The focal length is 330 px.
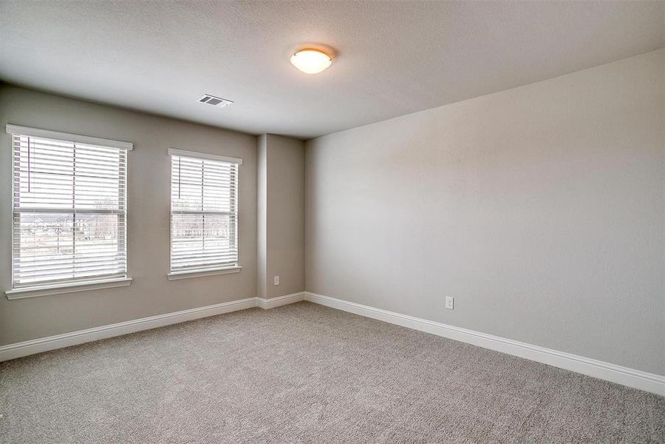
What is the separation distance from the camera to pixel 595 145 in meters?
2.70

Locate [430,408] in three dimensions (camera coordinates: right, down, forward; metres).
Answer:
(0.66, 1.25, 2.24)

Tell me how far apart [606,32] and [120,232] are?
460 centimetres

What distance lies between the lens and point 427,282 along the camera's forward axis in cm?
377

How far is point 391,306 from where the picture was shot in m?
4.11

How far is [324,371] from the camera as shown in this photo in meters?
2.80

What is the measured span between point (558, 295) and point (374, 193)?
2.27 metres

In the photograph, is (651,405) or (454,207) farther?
(454,207)

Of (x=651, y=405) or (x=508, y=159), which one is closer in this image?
(x=651, y=405)

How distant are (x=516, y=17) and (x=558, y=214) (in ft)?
5.48

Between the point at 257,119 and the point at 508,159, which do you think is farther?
the point at 257,119

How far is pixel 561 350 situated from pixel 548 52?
240 centimetres

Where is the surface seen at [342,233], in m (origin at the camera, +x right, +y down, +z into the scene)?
(0.14, 0.16, 4.72)

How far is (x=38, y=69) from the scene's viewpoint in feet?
8.83

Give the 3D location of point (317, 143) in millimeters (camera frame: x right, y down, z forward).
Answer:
(-229, -1180, 5046)

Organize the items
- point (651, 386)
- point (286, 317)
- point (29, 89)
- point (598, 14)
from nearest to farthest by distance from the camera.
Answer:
1. point (598, 14)
2. point (651, 386)
3. point (29, 89)
4. point (286, 317)

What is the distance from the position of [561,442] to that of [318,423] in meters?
1.41

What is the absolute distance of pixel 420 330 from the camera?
149 inches

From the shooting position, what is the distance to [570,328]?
281cm

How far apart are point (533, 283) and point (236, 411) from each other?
2.68 metres

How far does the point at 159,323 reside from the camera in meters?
3.92

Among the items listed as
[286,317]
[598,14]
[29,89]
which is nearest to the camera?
[598,14]

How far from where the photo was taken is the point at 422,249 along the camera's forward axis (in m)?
3.82
